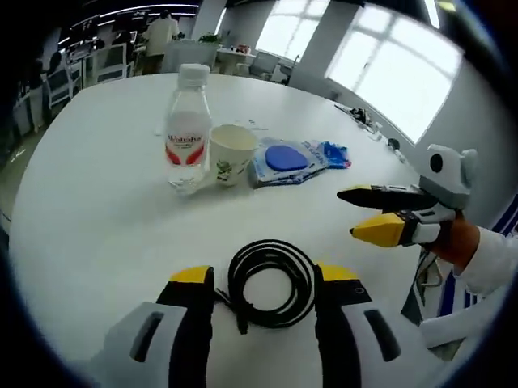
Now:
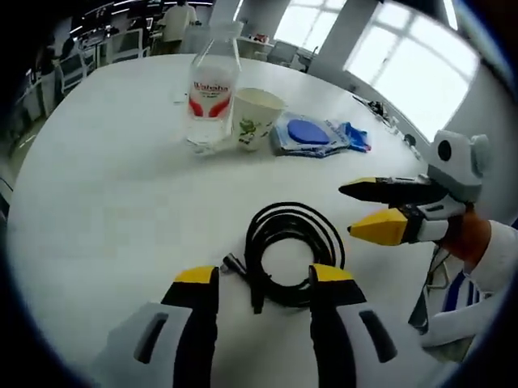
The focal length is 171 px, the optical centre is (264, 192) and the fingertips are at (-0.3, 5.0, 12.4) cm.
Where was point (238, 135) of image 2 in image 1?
[216, 173]
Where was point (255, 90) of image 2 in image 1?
[230, 126]
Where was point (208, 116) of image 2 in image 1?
[185, 164]
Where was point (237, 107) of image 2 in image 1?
[213, 149]
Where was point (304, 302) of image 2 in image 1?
[286, 323]
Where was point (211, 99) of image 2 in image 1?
[186, 149]
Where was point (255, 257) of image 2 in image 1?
[238, 289]
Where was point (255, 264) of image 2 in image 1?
[238, 295]
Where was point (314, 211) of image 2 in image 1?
[290, 245]
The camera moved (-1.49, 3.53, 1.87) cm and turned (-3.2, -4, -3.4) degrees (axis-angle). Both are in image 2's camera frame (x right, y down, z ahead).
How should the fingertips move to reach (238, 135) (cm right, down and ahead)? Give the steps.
Match in image 1: (216, 173)
Lens distortion: too large to triangulate
Estimated depth ≈ 23.1 cm
Right of the camera ≈ -3.7 cm
Down from the camera ≈ -8.1 cm
From the fingertips = (right, down, depth) - fingertips = (-3.7, -8.1, 23.1) - (-0.3, 5.0, 12.4) = (-3.4, -13.1, 10.7) cm
Between the fingers? no
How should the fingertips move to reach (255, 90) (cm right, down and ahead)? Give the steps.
Match in image 1: (230, 126)
Lens distortion: too large to triangulate
Estimated depth ≈ 22.0 cm
Right of the camera ≈ -1.3 cm
Down from the camera ≈ -15.1 cm
From the fingertips = (right, down, depth) - fingertips = (-1.3, -15.1, 22.0) - (-0.3, 5.0, 12.4) = (-1.0, -20.1, 9.6) cm
Between the fingers? no
